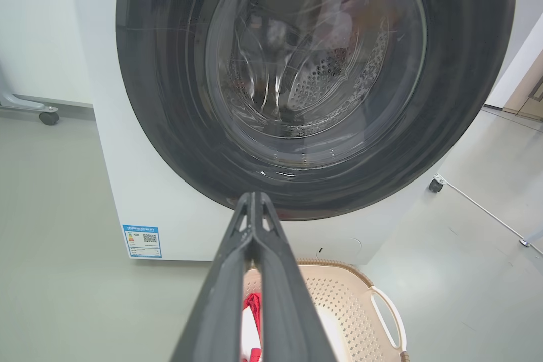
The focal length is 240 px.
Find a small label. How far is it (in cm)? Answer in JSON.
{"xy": [142, 235], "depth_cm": 52.4}
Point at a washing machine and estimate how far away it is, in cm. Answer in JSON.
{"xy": [301, 99], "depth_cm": 39.8}
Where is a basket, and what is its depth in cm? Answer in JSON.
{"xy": [343, 290], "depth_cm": 50.6}
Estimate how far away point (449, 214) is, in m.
1.126
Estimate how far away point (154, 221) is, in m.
0.499
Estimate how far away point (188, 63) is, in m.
0.310
